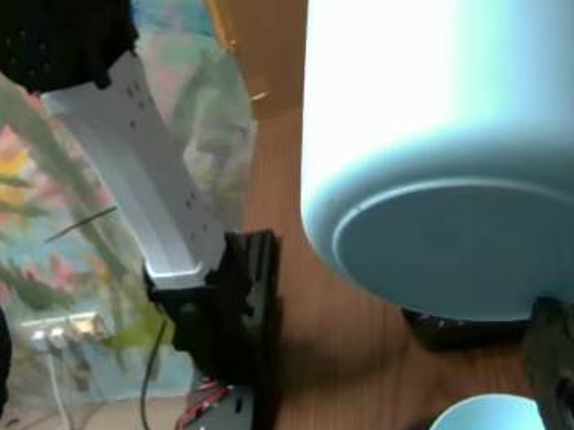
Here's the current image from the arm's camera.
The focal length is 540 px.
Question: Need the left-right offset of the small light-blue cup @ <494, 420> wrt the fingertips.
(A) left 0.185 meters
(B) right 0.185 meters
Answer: B

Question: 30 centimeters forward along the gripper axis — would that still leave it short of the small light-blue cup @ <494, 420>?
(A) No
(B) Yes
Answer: A

